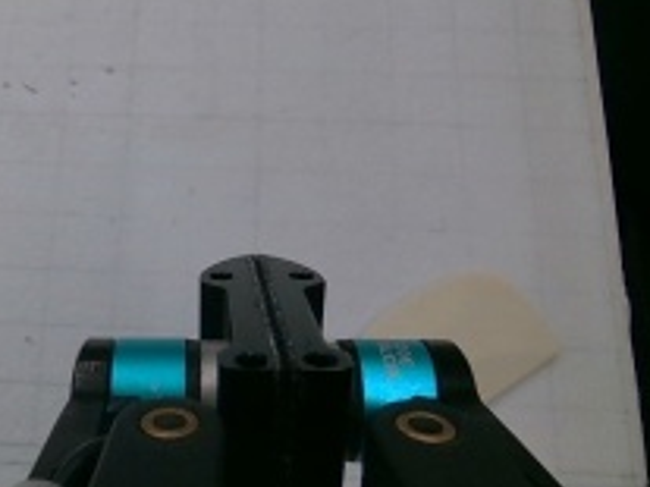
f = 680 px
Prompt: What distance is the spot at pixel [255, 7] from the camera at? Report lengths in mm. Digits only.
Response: 264

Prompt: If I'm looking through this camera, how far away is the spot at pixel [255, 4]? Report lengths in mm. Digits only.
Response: 265

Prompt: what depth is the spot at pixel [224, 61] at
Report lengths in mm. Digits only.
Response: 256

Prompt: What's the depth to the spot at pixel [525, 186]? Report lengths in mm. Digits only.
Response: 257

